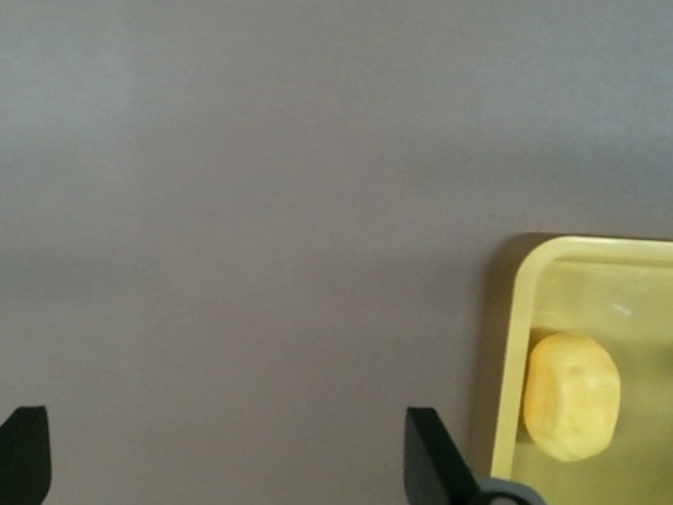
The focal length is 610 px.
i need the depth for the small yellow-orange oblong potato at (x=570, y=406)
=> around 0.422 m
